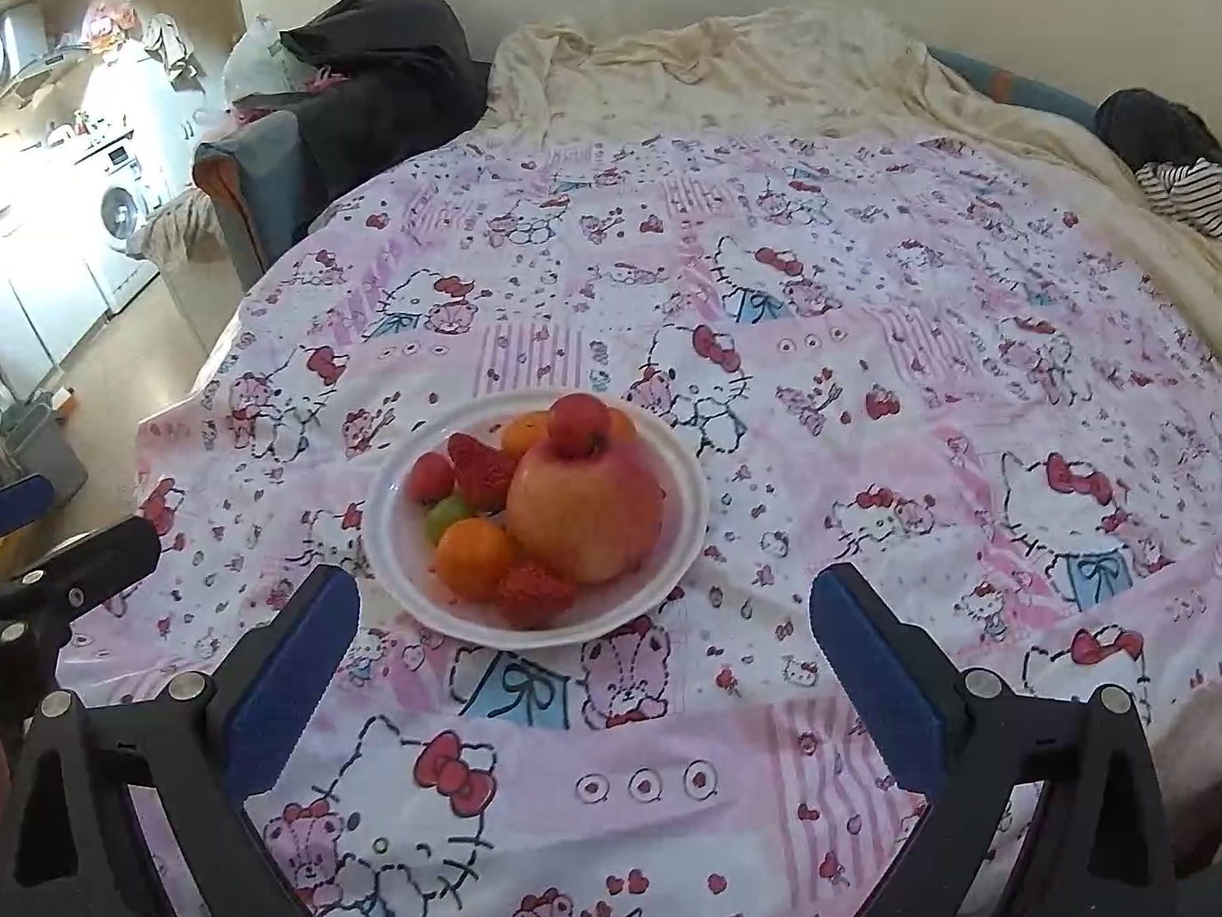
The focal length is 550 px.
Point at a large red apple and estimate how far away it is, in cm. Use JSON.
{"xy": [588, 518], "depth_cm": 25.6}
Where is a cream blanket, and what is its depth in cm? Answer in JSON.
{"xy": [781, 71], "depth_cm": 116.8}
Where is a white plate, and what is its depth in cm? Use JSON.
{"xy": [394, 538], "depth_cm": 30.2}
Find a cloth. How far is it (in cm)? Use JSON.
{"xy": [1039, 450], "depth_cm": 28.4}
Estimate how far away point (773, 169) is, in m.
0.681
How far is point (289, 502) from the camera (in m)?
0.323
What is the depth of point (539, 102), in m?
1.219
